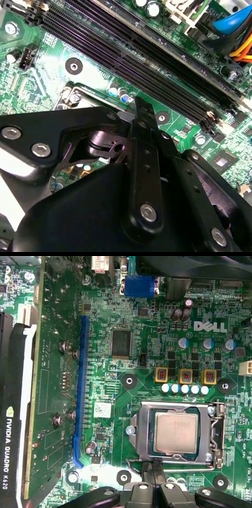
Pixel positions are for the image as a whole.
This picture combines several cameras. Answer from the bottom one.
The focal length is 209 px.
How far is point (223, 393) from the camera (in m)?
0.16
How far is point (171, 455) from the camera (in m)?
0.16
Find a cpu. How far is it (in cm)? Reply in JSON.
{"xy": [175, 433], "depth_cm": 15.6}
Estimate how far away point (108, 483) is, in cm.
16.0
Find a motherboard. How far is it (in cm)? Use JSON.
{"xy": [127, 324], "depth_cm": 16.4}
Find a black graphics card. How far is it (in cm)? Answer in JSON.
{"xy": [9, 413], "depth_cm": 9.2}
